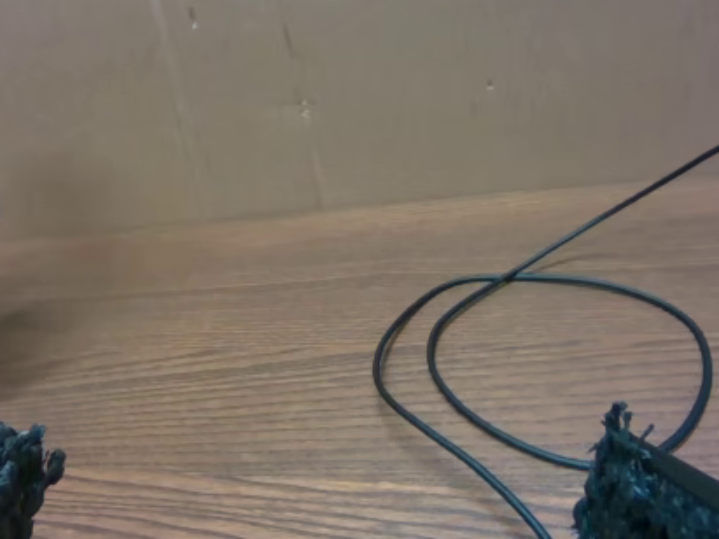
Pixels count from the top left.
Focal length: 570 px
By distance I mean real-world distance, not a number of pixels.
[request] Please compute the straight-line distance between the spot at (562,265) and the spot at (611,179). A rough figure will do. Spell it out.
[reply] seventeen centimetres
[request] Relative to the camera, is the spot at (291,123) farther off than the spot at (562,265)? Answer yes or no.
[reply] yes
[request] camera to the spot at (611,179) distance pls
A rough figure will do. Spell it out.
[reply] fifty-nine centimetres
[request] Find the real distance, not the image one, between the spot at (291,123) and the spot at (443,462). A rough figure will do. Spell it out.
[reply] forty-one centimetres
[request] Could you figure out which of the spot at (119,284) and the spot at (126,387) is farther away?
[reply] the spot at (119,284)
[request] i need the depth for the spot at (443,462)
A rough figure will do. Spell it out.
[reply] thirty-two centimetres
